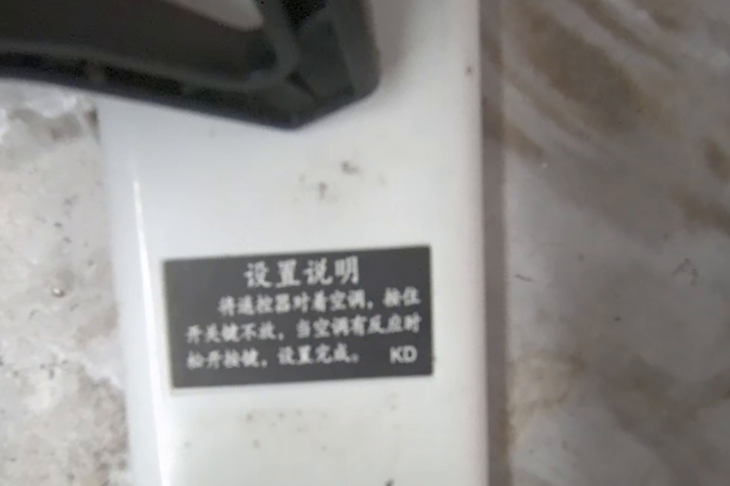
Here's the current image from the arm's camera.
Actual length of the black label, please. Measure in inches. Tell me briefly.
I'd guess 1.4 inches.
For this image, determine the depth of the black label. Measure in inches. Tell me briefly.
The camera is 3.4 inches from the black label.
